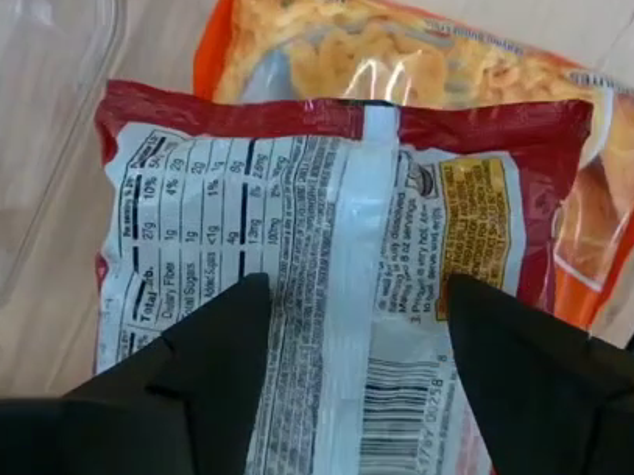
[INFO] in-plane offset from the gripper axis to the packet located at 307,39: Left: 1.1 cm and up: 5.2 cm
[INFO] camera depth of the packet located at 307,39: 14.0 cm
